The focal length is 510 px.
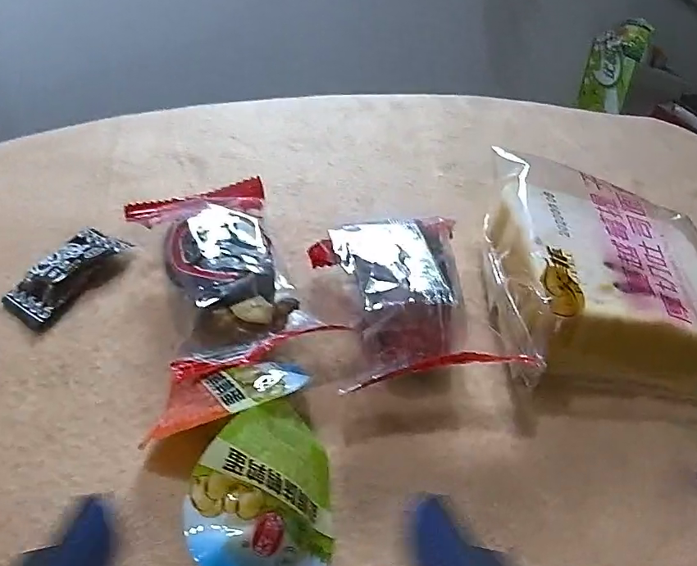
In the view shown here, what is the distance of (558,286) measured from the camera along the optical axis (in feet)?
0.475

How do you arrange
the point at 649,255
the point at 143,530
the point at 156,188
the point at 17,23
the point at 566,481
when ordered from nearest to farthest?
the point at 143,530, the point at 566,481, the point at 649,255, the point at 156,188, the point at 17,23

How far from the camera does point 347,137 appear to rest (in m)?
0.283

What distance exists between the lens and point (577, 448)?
0.144m

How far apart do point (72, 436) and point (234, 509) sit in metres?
0.064

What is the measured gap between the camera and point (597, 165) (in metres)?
0.319

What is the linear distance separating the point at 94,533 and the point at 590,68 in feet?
3.601

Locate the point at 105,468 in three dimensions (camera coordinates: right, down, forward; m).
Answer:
(-0.065, 0.049, 0.119)

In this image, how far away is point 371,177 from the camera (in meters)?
0.251

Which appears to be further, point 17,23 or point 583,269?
point 17,23

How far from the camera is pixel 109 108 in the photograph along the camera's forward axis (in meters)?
0.641

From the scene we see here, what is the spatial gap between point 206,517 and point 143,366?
0.070m

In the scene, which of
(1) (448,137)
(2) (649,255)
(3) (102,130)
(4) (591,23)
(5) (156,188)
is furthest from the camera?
(4) (591,23)

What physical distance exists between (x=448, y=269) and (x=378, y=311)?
0.031 m

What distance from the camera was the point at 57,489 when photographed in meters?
0.111

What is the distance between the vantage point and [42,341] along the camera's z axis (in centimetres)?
15.0

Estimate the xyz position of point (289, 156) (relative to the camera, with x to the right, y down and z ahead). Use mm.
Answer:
(-29, -66, 257)

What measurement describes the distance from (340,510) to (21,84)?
71.5cm

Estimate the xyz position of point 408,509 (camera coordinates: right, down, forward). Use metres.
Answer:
(0.017, 0.058, 0.122)

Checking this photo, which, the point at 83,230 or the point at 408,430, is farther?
the point at 83,230

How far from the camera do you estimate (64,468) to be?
116 mm

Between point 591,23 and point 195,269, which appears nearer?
point 195,269

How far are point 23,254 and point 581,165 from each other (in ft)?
1.074
